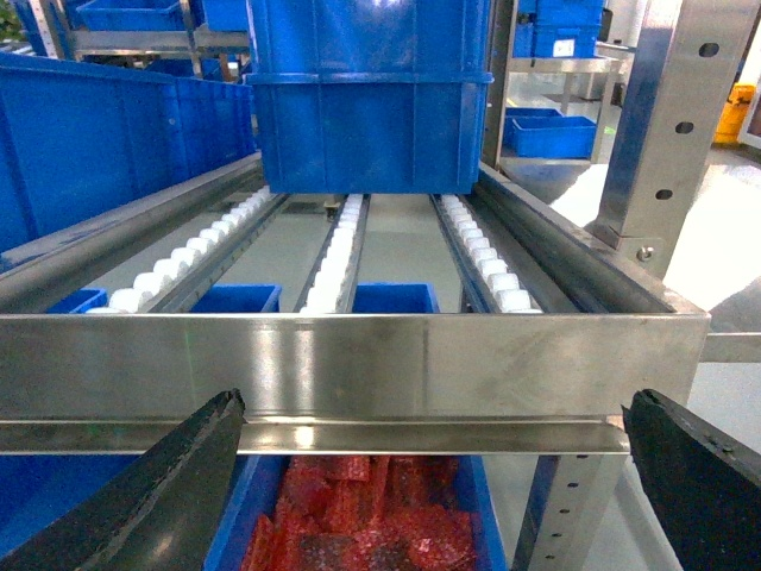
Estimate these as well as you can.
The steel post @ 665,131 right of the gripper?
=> yes
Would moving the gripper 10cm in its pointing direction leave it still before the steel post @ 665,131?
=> yes
